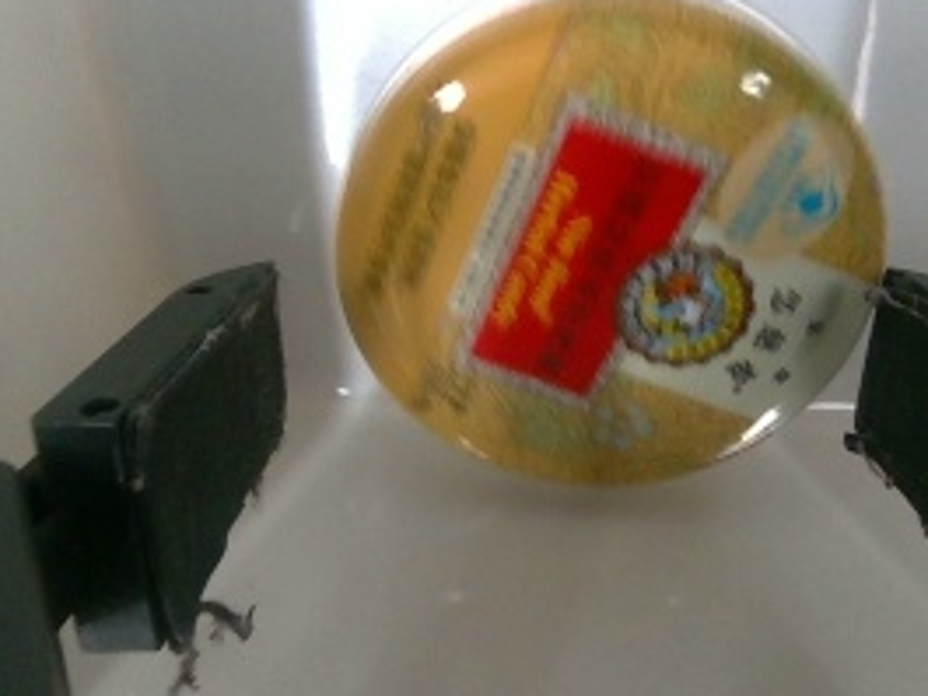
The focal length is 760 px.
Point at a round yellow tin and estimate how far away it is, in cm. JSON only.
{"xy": [611, 222], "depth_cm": 9.2}
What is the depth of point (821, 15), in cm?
10.6
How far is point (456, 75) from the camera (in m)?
0.087
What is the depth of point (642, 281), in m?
0.096
